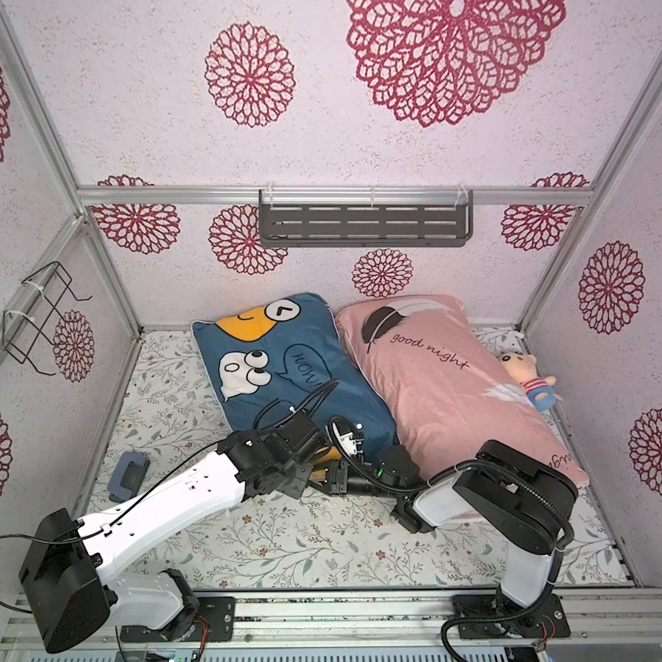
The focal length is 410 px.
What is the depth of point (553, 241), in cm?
107.0
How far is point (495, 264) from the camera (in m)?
1.129
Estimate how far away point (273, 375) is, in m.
1.035
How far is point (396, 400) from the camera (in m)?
0.944
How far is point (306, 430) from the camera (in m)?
0.594
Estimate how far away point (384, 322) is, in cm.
106.9
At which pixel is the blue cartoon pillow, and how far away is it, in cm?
(261, 364), 106.7 cm
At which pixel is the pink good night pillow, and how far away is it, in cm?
(447, 394), 91.2 cm
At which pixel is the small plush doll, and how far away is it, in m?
(540, 393), 0.981 m
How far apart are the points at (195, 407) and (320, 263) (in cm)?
51.0
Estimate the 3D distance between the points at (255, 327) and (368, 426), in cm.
41.7
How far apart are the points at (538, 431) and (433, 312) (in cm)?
38.6
